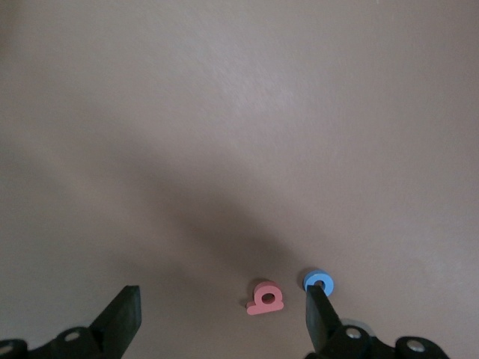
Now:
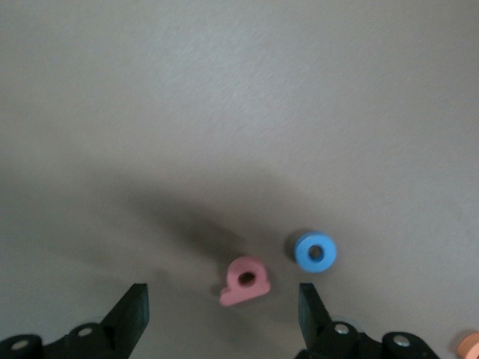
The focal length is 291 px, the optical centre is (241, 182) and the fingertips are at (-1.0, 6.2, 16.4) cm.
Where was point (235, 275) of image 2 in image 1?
[259, 294]
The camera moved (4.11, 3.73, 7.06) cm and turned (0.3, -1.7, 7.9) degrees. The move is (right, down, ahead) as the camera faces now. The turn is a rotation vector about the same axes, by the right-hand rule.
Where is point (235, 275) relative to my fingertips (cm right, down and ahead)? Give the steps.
In image 1: (259, 294)
Lens distortion: small
With the camera's turn undone = (259, 294) rotated by (-0.3, 1.7, -7.9) degrees = (283, 292)
Shift in x = 283 - 235 = 48 px
Pixels from centre = 283 - 241 = 42 px
Depth = (focal length * move right - pixels from centre * move ahead) / shift = (291 * 4.11 - 42 * 7.06) / 48 = (1196.01 - 296.52) / 48 = 899.49 / 48 = 18.7 cm
Right of the camera = (x - centre x) * depth / focal length = (235 - 241) * 18.7 / 291 = -0.4 cm
Down from the camera = (y - centre y) * depth / focal length = (275 - 182) * 18.7 / 291 = 6.0 cm
From the fingertips = (right, down, depth) - fingertips = (-0.4, 6.0, 18.7) - (-1.0, 6.2, 16.4) = (0.6, -0.2, 2.3) cm
Between the fingers? no
